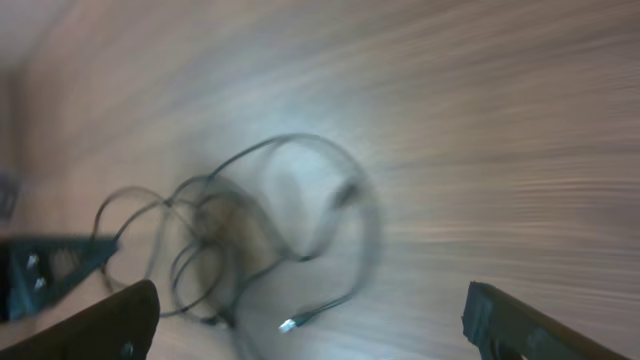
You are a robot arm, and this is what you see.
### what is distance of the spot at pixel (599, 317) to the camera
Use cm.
17.3 centimeters

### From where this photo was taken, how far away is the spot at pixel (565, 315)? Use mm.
181 millimeters

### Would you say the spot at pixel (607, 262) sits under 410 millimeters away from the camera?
yes

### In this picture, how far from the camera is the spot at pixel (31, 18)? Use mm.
587 millimeters

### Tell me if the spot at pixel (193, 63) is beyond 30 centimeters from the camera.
yes

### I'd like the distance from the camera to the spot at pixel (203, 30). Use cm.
35.0 centimeters

